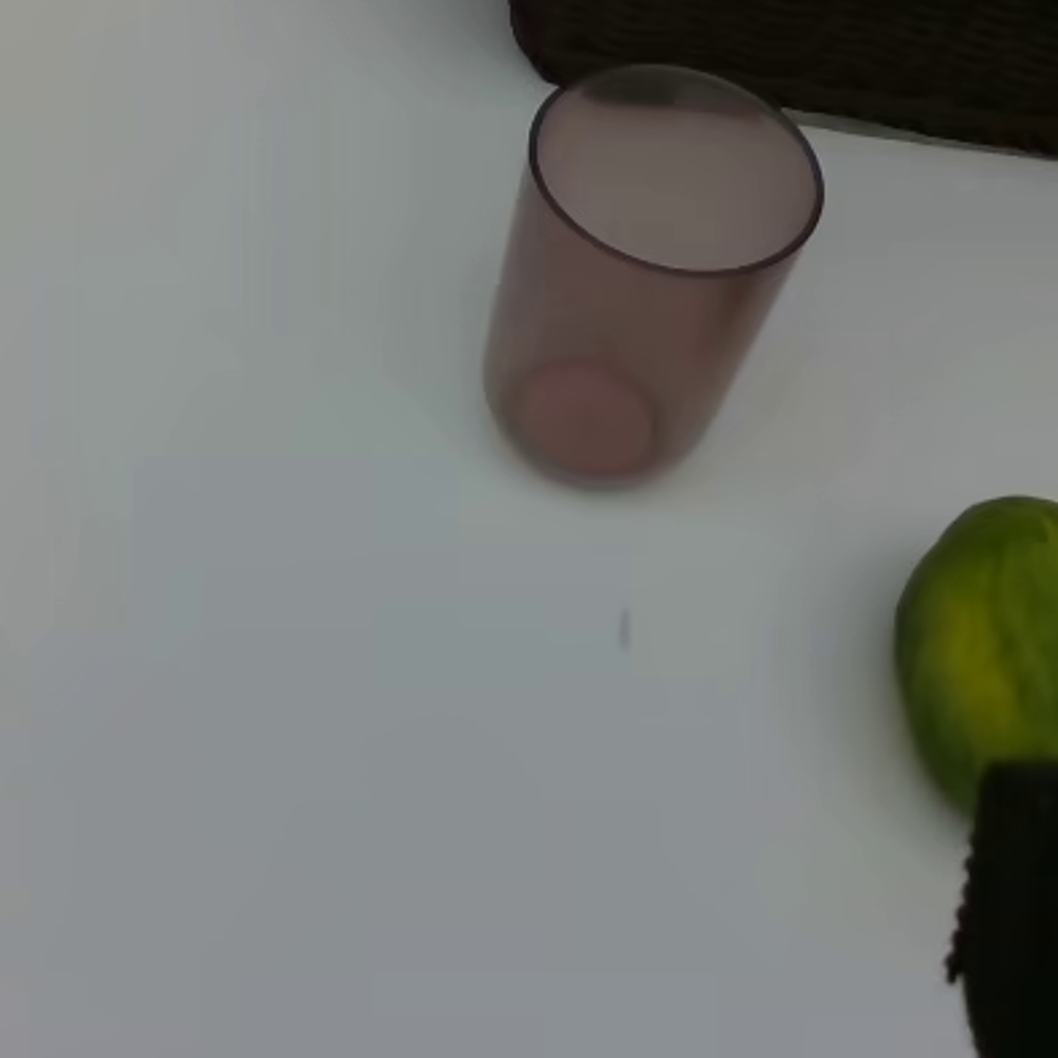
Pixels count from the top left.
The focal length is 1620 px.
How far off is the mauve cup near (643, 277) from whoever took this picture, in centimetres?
35.5 centimetres
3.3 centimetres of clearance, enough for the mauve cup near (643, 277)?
nope
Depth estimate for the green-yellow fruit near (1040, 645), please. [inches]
14.2 inches
